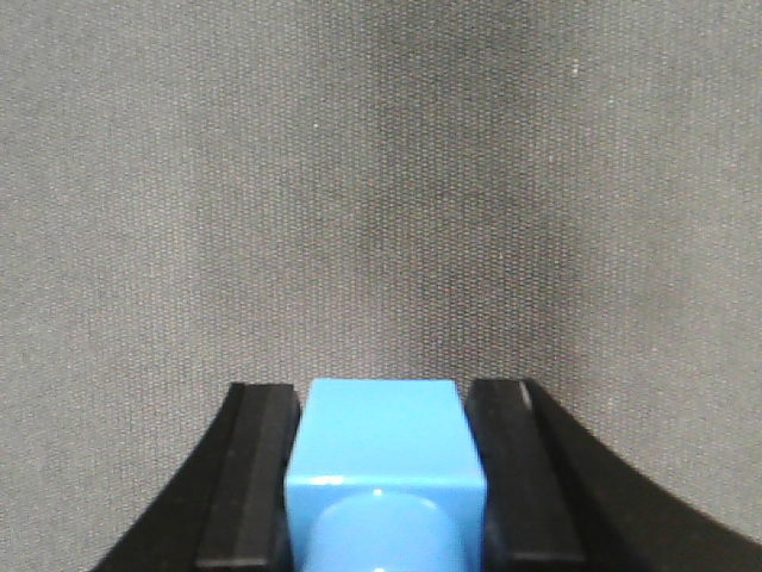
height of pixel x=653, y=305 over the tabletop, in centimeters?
Its height is 0.0 cm.
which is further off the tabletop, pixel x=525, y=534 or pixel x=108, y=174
Pixel x=525, y=534 is higher.
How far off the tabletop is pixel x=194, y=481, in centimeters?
It's 12.6 cm up.
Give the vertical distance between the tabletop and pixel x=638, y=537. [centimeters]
It's 14.1 cm up.
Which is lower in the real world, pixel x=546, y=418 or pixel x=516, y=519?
It's pixel x=546, y=418.
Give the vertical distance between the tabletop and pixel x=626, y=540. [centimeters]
Its height is 14.2 cm.
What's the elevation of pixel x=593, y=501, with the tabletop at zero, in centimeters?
It's 13.3 cm up.
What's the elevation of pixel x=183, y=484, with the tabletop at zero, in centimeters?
Its height is 12.7 cm.
